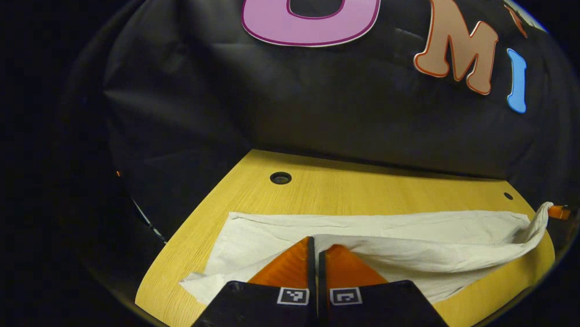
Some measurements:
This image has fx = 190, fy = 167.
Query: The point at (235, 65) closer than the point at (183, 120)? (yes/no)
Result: yes
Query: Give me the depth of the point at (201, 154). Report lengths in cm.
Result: ~50.8 centimeters
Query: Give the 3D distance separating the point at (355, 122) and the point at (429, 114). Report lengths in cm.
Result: ~18.5 centimeters
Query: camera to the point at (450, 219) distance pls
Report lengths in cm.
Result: ~28.0 centimeters
